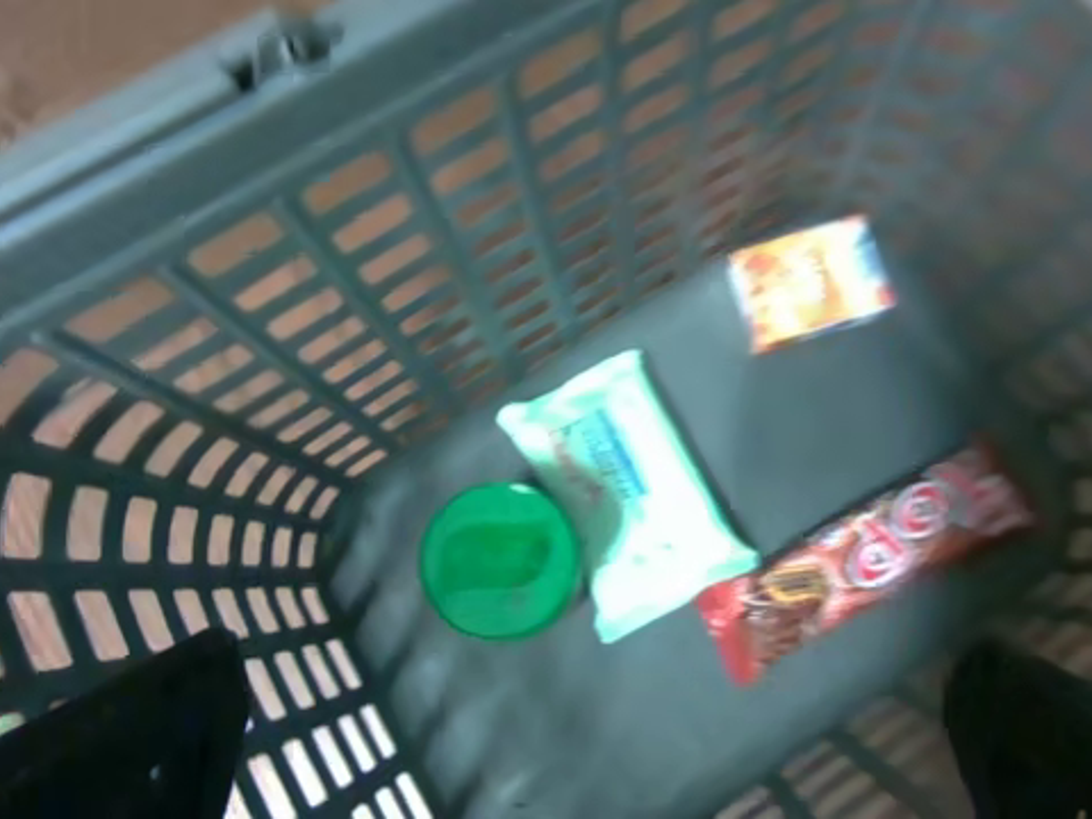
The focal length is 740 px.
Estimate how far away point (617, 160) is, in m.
0.27
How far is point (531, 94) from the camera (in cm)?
21.9
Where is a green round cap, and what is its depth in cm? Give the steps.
Pixel: (501, 560)
Endpoints: (429, 597), (571, 526)
Apparent span = sqrt((571 - 429)**2 + (597 - 526)**2) = 159 px
Actual span ~ 6.5 cm
Depth = focal length * actual span / apparent span = 740 * 6.5 / 159 = 30.3 cm
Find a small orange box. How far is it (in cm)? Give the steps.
Pixel: (808, 278)
Endpoints: (739, 305), (877, 259)
Apparent span = sqrt((877 - 739)**2 + (305 - 259)**2) = 145 px
Actual span ~ 8.1 cm
Depth = focal length * actual span / apparent span = 740 * 8.1 / 145 = 41.3 cm
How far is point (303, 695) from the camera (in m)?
0.31
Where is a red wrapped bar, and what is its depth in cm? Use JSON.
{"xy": [872, 558], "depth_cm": 36.6}
